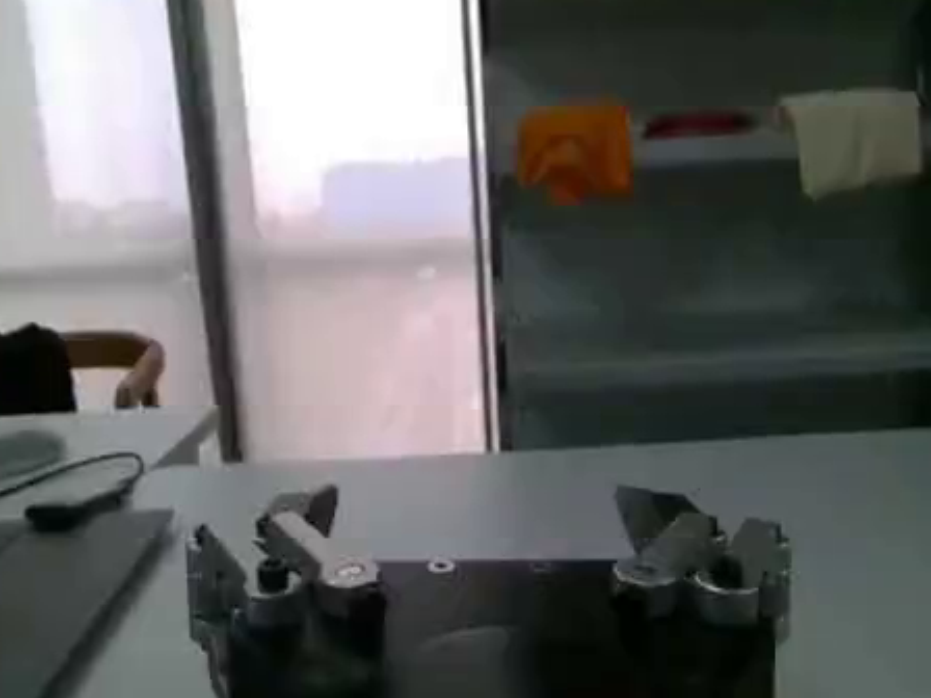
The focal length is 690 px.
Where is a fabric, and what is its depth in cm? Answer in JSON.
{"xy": [857, 127], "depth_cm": 107.5}
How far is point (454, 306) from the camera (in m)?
1.729
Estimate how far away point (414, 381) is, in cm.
177.8
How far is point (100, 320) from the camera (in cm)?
182.3
